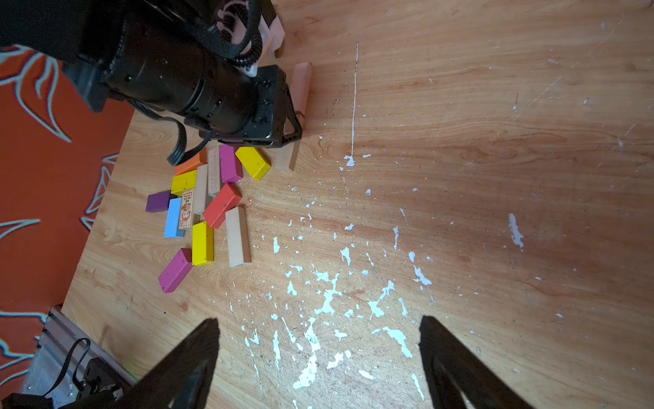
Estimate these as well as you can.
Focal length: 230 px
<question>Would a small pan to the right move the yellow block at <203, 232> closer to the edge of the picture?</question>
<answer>yes</answer>
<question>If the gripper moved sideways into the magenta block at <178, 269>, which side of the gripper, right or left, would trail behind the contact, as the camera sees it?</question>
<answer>right</answer>
